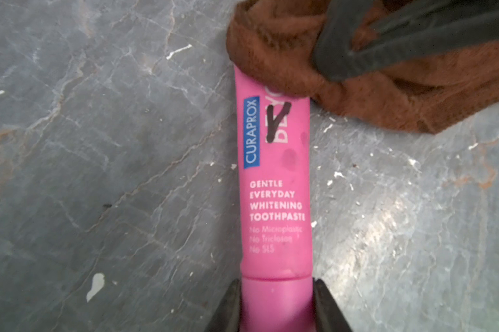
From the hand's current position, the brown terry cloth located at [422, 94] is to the right.
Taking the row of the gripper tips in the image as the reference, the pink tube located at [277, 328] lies below it.
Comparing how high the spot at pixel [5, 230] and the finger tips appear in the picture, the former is higher.
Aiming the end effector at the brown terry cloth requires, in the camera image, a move up.
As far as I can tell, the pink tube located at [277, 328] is 0.076 metres from the camera.
